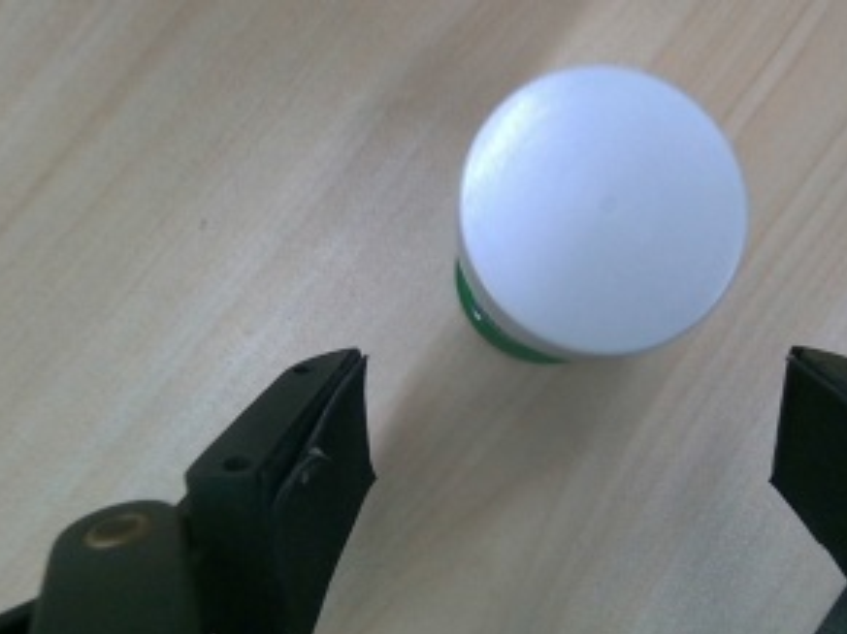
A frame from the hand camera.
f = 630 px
Does the jar fit in 2 cm of space side to side? (yes/no)

No

Please report the distance between the lens and the jar. Reply in plain English.

8.5 cm.

